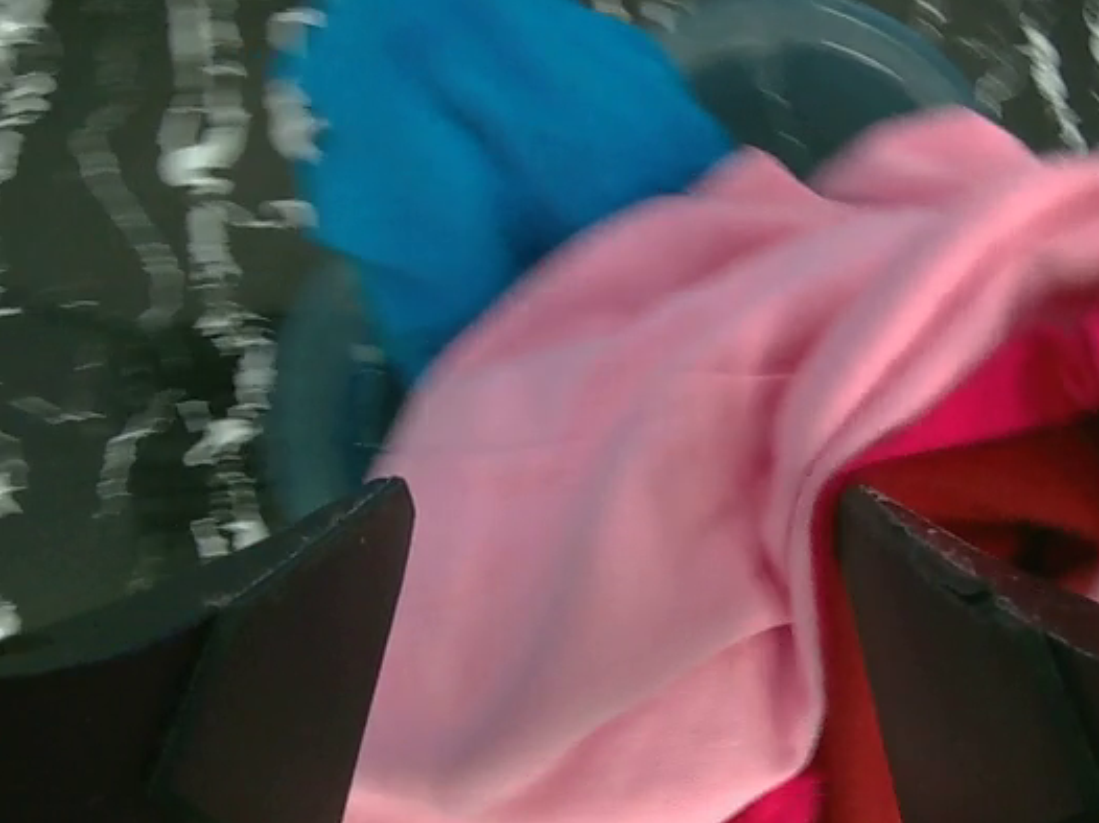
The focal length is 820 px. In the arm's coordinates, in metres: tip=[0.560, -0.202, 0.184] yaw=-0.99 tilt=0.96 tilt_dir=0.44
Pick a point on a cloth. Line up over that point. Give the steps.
Cloth: at (492, 111)
Where the gripper would land: (543, 485)
Offset right in the picture ~ -0.024 m
Offset up in the picture ~ 0.104 m
Picture right, in the arm's axes = (cos(yaw), sin(yaw)) = (cos(-0.99), sin(-0.99)) = (0.549, -0.836)
Picture up, in the arm's axes = (-sin(yaw), cos(yaw)) = (0.836, 0.549)
Move = offset right * picture right + offset up * picture up = -0.024 * (0.549, -0.836) + 0.104 * (0.836, 0.549) = (0.074, 0.077) m
Target = tip + move = (0.560, -0.202) + (0.074, 0.077) = (0.634, -0.125) m
Length of the move = sqrt(0.074**2 + 0.077**2) = 0.107 m
Lined up before moving (within 0.02 m)? 0.107 >= 0.02, so no
